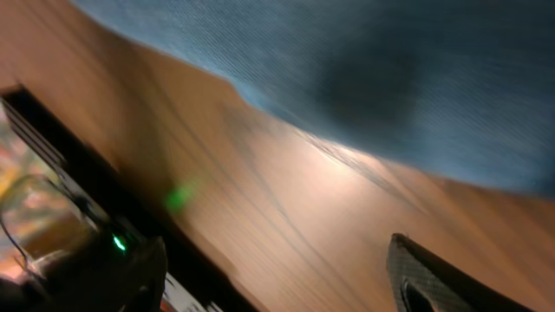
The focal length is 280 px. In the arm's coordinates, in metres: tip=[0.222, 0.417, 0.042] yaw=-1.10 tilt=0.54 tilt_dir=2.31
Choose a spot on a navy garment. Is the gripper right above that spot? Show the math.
Navy garment: pixel (413, 79)
Spot straight below the gripper: (333, 173)
Error right in the picture ≈ 0.023 m
Error up in the picture ≈ 0.050 m
Picture right, in the arm's axes = (cos(yaw), sin(yaw)) = (cos(-1.10), sin(-1.10)) = (0.454, -0.891)
Picture up, in the arm's axes = (-sin(yaw), cos(yaw)) = (0.891, 0.454)
Move = error right * picture right + error up * picture up = 0.023 * (0.454, -0.891) + 0.050 * (0.891, 0.454) = (0.055, 0.002) m
Goal = tip + move = (0.222, 0.417) + (0.055, 0.002) = (0.277, 0.419) m
Length of the move = sqrt(0.055^2 + 0.002^2) = 0.055 m
Lined up (within 0.02 m)? 0.055 >= 0.02, so no
